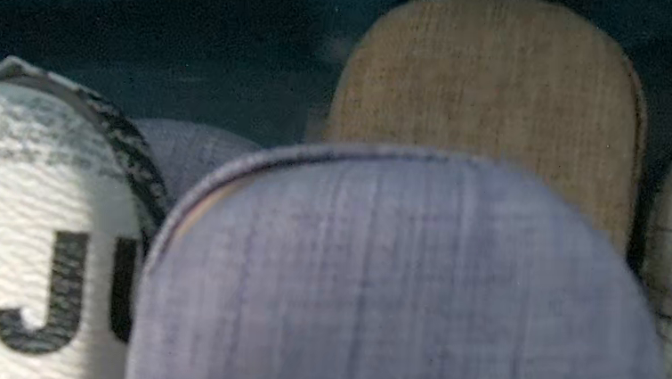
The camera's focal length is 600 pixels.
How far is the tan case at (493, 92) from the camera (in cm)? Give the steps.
Actual size ≈ 5.9 cm
Opposite edges: (360, 40), (644, 151)
Size in pixels = √((644 - 360)² + (151 - 40)²) = 305 px
Distance = focal length · actual size / size in pixels = 600 · 5.9 / 305 = 11.6 cm
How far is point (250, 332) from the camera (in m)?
0.06
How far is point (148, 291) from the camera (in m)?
0.07
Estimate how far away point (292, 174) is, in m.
0.07
